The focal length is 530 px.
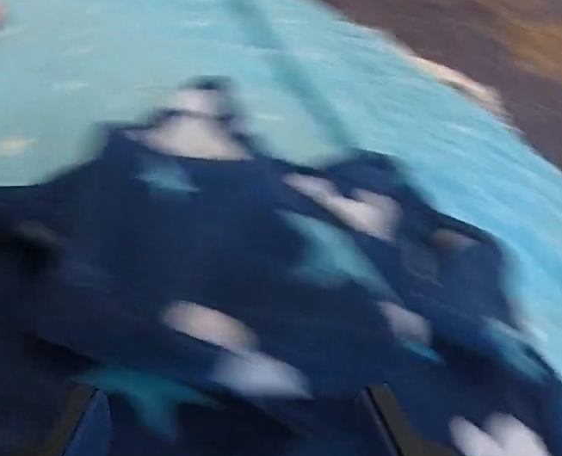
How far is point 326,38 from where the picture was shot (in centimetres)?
80.6

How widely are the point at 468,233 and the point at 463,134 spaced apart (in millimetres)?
405

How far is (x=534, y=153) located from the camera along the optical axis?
76.7 cm

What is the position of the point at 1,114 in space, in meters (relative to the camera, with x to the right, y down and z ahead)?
(-0.196, -0.084, 0.335)

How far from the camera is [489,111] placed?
0.802m

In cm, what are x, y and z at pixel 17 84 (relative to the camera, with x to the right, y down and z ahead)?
(-20.3, -11.5, 37.1)

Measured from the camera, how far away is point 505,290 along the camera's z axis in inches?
13.61

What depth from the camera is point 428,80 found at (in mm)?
795

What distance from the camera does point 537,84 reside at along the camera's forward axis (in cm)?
86.5

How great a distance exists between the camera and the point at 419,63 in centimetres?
81.8

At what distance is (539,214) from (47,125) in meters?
0.651

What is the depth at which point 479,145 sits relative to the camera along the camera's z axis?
29.21 inches

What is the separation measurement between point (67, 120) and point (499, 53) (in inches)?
31.74

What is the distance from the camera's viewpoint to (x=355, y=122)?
706 mm

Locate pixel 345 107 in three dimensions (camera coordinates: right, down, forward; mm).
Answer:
(90, -164, 716)
